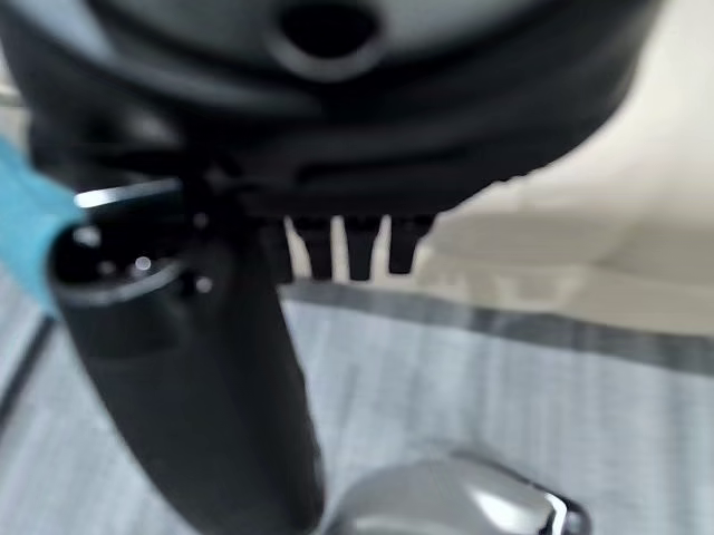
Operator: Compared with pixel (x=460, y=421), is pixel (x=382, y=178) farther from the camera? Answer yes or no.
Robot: No.
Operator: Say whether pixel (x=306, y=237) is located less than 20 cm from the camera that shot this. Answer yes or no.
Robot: Yes.
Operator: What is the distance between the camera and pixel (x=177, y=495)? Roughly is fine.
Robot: 9 cm.
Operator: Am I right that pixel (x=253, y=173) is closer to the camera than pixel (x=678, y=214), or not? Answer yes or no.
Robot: Yes.
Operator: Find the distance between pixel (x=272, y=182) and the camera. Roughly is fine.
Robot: 6 cm.
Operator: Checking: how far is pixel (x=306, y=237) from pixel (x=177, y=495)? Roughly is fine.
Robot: 8 cm.
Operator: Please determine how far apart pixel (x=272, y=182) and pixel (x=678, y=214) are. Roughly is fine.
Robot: 31 cm.
